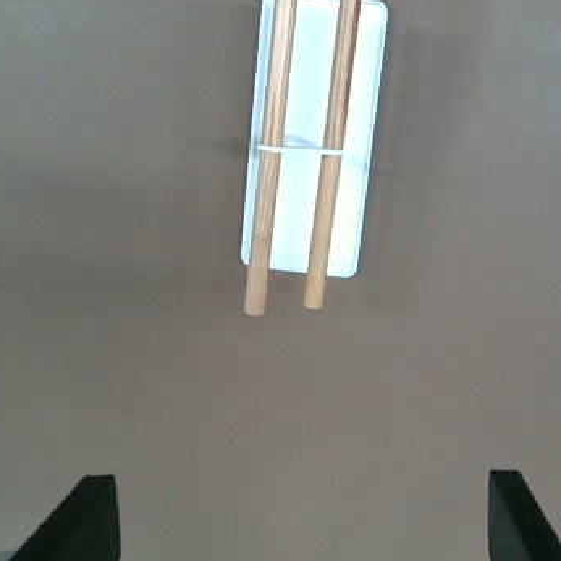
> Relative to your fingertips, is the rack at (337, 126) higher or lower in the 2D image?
higher
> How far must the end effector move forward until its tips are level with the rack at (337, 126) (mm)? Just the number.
291
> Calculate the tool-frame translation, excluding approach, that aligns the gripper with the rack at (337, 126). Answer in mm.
3 to the right; 123 up
